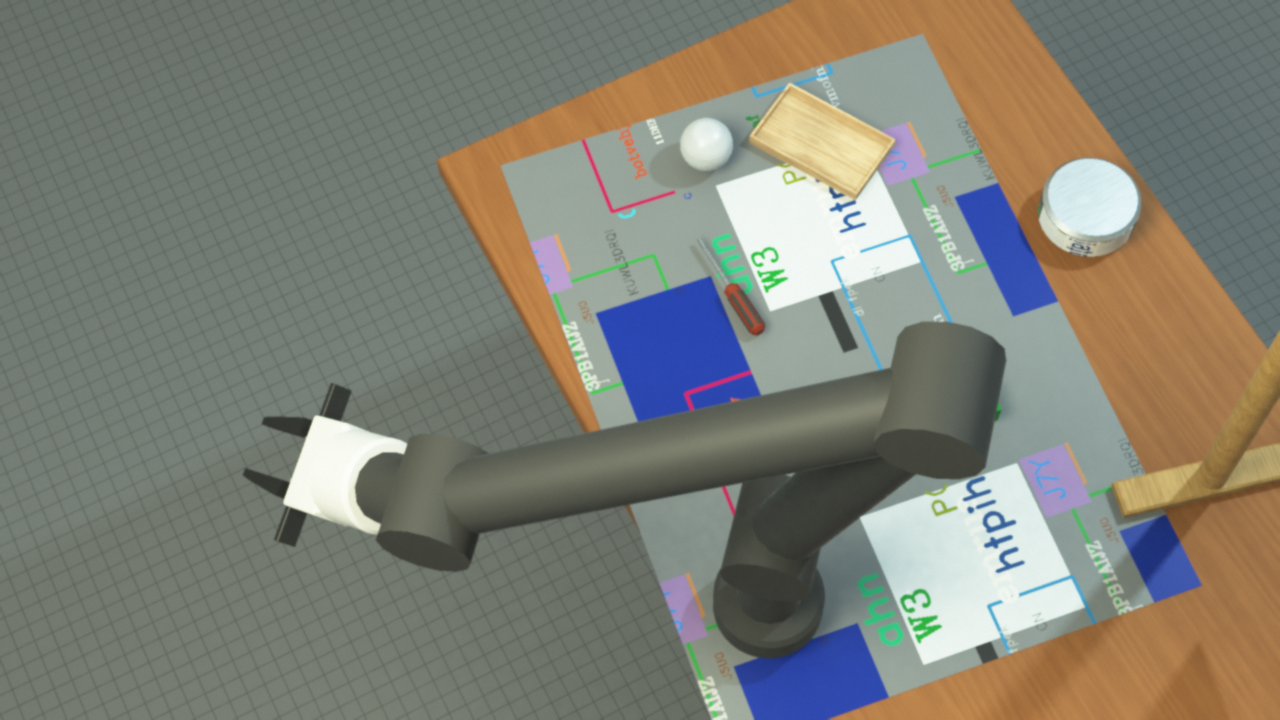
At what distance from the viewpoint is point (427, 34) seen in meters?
2.813

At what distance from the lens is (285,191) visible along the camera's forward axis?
270.6 cm

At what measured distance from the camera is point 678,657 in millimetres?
2415

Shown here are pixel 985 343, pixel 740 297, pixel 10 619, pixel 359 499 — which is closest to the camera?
pixel 985 343

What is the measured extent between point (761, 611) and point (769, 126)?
484mm

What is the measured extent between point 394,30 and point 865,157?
1167 mm

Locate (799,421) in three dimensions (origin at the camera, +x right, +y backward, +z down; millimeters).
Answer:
(98, -1246, 38)

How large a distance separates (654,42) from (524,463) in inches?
60.92

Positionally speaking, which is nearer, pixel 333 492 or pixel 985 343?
pixel 985 343

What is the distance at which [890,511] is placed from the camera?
1.675m

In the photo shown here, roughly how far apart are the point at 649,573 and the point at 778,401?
1224 mm

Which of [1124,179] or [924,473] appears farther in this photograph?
[1124,179]

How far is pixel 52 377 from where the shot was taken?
2.592 metres

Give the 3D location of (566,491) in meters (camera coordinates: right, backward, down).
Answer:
(-0.048, -1.325, 0.086)

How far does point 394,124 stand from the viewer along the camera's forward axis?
2.749 metres

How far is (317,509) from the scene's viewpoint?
1484 millimetres

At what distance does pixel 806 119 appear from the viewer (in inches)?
72.44
